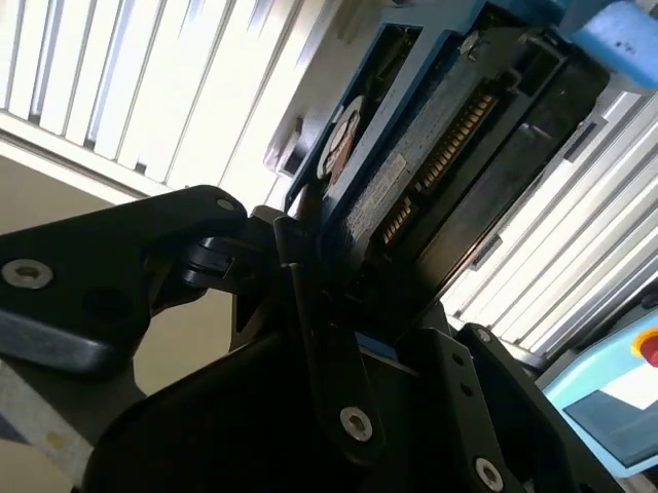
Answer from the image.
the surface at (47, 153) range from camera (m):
0.318
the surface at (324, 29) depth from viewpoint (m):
0.276
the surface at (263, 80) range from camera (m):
0.292
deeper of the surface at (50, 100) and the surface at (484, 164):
surface at (50, 100)
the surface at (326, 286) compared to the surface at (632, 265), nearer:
surface at (326, 286)
